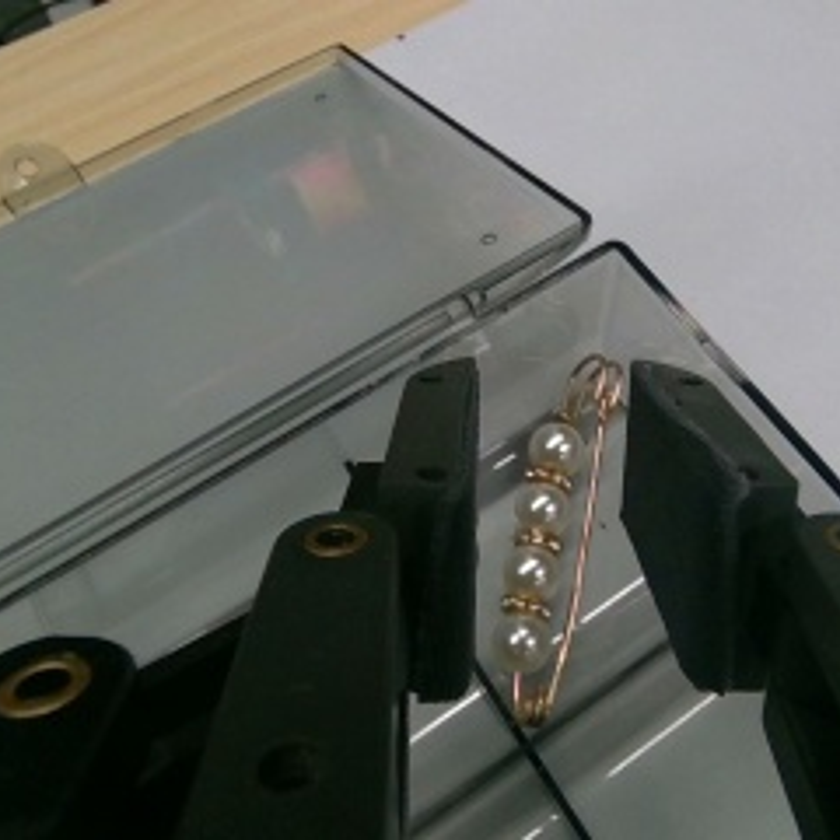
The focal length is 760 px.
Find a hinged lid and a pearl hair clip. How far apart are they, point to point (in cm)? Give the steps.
Hinged lid: at (1, 404), depth: about 17.5 cm
Pearl hair clip: at (523, 642), depth: about 14.4 cm
Gap in the image plane: about 12.9 cm
Depth gap = 17.5 - 14.4 = 3.1 cm
Total distance = sqrt(gap in the image plane^2 + depth gap^2) = sqrt(12.9^2 + 3.1^2) = 13.3 cm
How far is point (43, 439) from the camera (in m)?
0.171
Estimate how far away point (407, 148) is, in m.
0.199
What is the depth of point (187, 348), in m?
0.179
